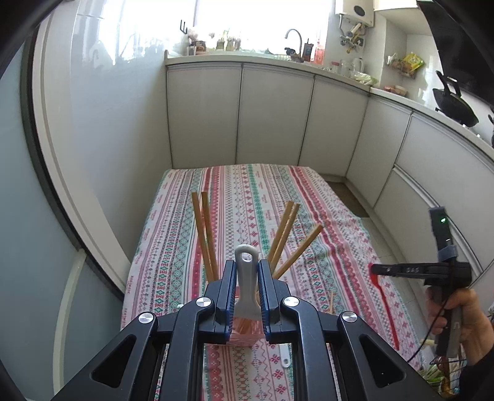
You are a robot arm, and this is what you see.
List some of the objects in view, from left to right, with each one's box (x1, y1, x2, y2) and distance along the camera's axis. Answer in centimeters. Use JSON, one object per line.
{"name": "wooden chopstick", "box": [191, 192, 215, 283], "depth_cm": 22.5}
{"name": "wooden chopstick", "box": [201, 192, 220, 281], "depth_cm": 21.2}
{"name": "wooden chopstick", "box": [267, 200, 294, 274], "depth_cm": 21.5}
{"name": "wooden chopstick", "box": [273, 224, 323, 279], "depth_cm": 21.5}

